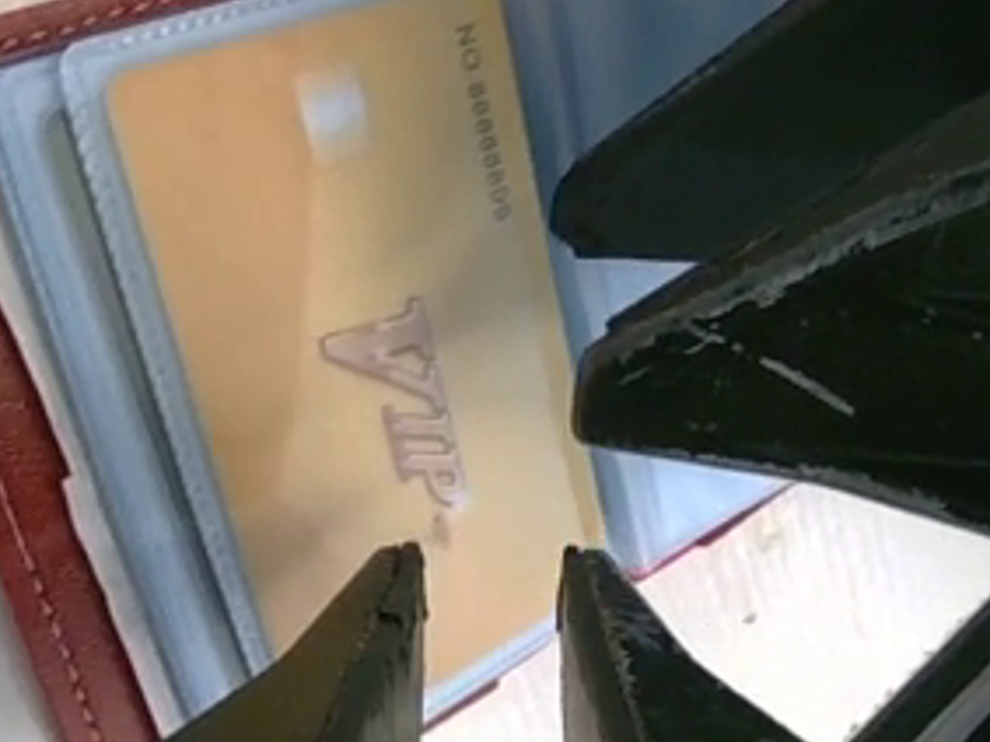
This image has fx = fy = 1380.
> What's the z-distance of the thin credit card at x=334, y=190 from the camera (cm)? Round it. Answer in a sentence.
Relative to the camera, the thin credit card at x=334, y=190 sits at a depth of 16 centimeters.
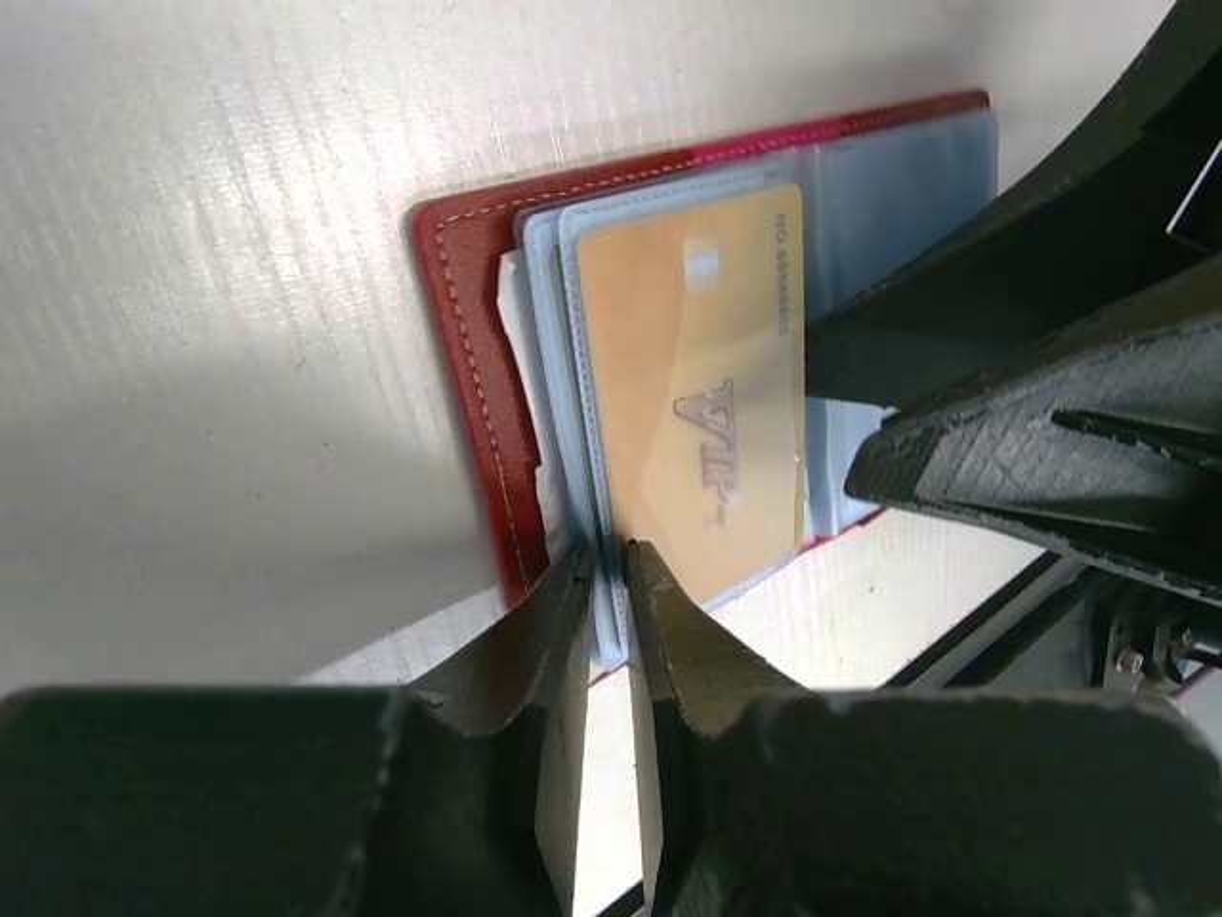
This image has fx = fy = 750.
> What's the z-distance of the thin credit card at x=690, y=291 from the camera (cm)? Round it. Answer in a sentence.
Relative to the camera, the thin credit card at x=690, y=291 sits at a depth of 14 centimeters.
